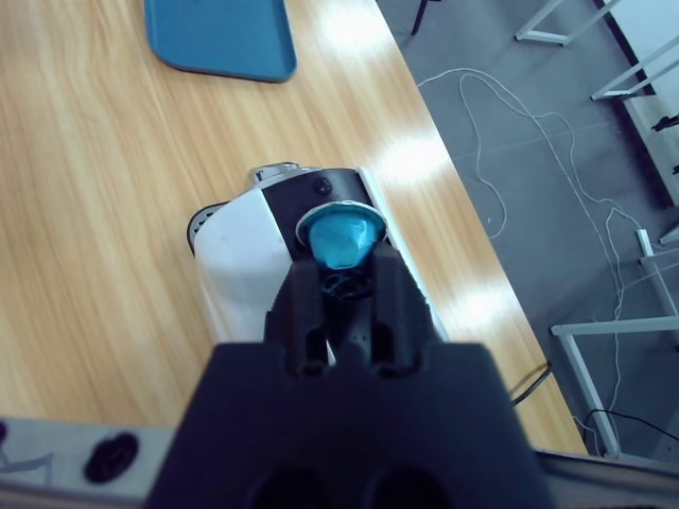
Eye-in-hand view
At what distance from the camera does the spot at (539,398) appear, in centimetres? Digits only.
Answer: 45.8
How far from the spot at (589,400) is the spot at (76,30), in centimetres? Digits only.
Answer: 227.6
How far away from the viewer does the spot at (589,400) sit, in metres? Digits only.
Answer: 1.660
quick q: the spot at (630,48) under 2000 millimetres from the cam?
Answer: no
